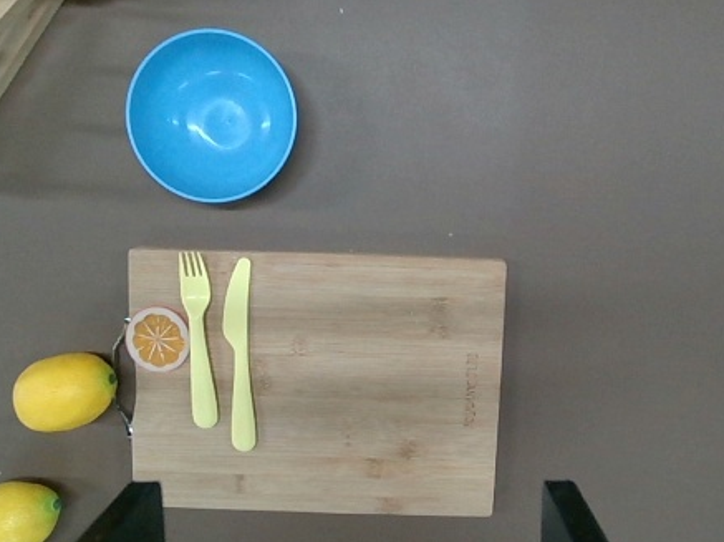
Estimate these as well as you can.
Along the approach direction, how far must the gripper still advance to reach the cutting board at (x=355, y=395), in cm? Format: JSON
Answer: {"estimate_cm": 40}
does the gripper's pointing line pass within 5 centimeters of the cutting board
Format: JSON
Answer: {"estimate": false}
